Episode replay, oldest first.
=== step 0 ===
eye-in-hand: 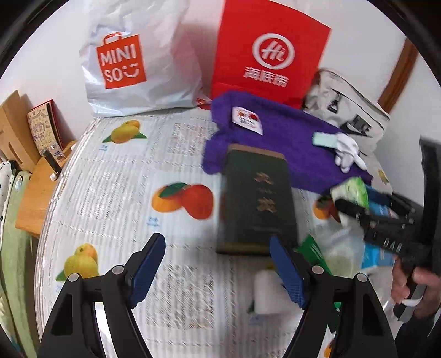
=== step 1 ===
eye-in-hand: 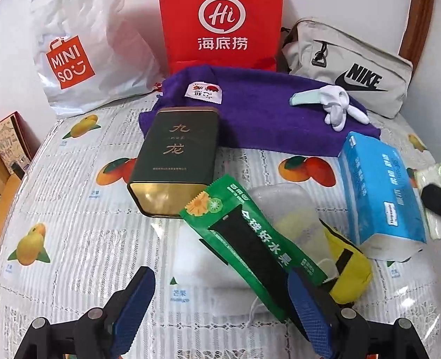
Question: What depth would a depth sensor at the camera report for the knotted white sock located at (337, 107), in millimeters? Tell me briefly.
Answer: Around 294 mm.

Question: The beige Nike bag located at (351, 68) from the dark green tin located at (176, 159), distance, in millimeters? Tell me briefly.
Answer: I get 428 mm.

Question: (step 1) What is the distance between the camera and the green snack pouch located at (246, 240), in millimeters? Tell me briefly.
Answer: The camera is 157 mm from the green snack pouch located at (246, 240).

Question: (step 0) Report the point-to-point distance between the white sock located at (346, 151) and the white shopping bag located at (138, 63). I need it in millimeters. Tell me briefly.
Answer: I get 415 mm.

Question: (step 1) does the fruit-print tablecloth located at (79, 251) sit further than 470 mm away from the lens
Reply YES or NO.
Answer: NO

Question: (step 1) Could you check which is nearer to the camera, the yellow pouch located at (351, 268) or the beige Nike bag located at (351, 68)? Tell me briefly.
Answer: I'd say the yellow pouch.

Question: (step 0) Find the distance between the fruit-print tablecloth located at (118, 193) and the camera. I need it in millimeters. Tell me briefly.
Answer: About 206 mm.

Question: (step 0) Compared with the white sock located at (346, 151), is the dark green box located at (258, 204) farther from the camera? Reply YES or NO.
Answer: NO

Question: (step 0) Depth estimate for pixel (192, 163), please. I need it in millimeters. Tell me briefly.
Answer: Around 250 mm.

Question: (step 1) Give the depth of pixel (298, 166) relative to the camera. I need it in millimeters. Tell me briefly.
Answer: The camera is 273 mm from pixel (298, 166).

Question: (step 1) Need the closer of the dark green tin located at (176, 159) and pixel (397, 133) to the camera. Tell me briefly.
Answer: Looks like the dark green tin located at (176, 159).

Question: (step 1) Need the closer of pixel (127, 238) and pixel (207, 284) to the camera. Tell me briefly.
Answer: Pixel (207, 284) is the nearer one.

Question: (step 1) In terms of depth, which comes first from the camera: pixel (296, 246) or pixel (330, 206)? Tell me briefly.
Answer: Pixel (296, 246) is the nearer one.

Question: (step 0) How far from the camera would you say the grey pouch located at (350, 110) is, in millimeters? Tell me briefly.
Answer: It's roughly 312 mm from the lens.

